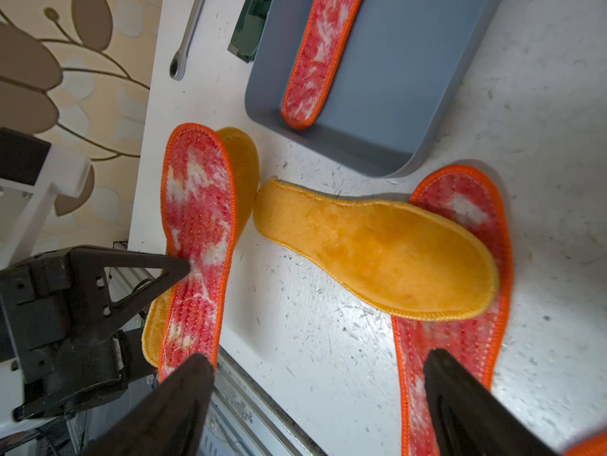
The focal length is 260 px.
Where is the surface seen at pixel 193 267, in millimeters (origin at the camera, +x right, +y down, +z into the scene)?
(-104, 35, 248)

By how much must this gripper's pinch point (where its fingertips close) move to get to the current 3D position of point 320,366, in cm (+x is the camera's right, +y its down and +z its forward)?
(1.2, 7.2, 14.5)

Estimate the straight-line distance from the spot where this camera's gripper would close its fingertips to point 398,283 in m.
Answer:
0.11

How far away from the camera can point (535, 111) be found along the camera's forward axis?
0.15 m

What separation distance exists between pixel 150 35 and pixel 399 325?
0.67 meters

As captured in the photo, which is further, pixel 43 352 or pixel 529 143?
pixel 43 352

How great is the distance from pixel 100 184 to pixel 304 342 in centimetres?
55.0

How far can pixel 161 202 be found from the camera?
9.91 inches

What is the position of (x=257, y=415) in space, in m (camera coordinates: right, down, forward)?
(-0.051, 0.193, 0.287)

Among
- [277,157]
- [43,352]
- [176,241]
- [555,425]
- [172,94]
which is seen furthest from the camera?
[172,94]

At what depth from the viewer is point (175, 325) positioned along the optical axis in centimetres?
25.3

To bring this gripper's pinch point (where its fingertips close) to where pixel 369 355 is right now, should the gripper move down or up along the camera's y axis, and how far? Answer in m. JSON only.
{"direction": "down", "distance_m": 0.050}

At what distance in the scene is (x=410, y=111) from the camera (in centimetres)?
19.0

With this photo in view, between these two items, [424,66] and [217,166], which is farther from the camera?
[217,166]

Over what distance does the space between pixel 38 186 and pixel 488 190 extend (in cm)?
30.8

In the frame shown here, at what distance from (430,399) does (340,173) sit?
0.576 ft

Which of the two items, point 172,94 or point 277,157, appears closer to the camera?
point 277,157

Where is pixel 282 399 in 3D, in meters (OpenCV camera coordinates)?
(-0.022, 0.165, 0.268)

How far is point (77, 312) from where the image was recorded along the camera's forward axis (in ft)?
0.63

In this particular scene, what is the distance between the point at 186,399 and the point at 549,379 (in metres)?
0.19

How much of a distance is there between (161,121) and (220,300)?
1.200ft

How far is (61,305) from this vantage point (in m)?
0.18

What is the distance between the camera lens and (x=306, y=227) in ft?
0.80

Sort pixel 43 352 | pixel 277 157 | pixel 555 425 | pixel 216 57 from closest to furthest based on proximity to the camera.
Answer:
1. pixel 555 425
2. pixel 43 352
3. pixel 277 157
4. pixel 216 57

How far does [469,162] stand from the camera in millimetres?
169

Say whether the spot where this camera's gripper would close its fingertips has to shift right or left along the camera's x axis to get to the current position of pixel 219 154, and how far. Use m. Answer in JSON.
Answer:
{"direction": "left", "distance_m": 0.075}

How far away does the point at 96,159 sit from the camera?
0.53 meters
